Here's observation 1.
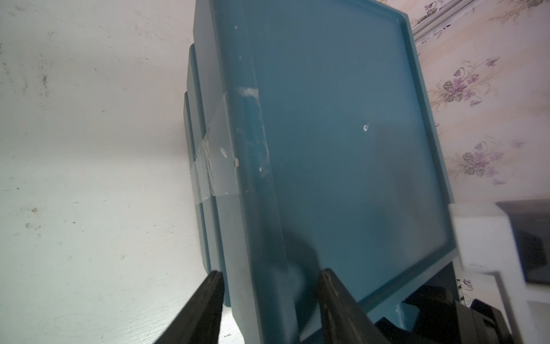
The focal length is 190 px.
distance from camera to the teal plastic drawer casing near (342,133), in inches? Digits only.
5.2
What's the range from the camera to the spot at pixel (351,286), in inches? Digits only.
4.7
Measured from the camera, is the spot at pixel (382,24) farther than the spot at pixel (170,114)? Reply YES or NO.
NO.
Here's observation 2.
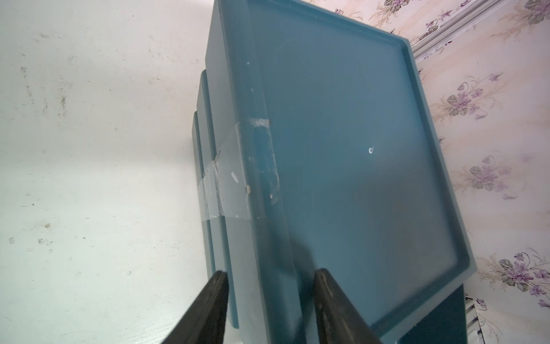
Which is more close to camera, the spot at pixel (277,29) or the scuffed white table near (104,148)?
spot at pixel (277,29)
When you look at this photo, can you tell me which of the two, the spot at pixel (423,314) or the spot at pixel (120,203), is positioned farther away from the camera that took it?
spot at pixel (120,203)
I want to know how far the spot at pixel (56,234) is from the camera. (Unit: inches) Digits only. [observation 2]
8.4
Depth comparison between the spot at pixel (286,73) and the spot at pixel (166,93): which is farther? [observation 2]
spot at pixel (166,93)
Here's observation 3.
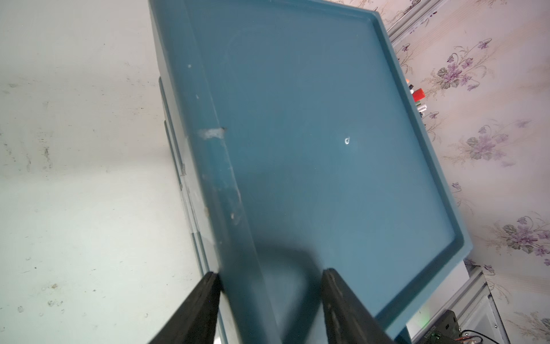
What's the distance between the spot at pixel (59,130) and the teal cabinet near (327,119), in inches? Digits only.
12.4
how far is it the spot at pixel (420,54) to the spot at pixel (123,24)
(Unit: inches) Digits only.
32.1
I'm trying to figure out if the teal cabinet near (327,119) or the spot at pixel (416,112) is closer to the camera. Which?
teal cabinet near (327,119)
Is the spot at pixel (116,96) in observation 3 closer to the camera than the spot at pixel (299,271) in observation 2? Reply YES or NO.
NO.
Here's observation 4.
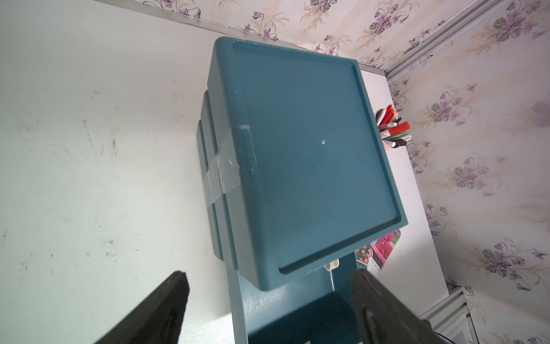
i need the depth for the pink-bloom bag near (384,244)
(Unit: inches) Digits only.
20.2
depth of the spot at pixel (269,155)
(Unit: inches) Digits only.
6.8
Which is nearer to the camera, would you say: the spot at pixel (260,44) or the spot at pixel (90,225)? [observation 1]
spot at pixel (260,44)
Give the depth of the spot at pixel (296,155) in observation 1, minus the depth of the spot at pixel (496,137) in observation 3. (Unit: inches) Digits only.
-16.3
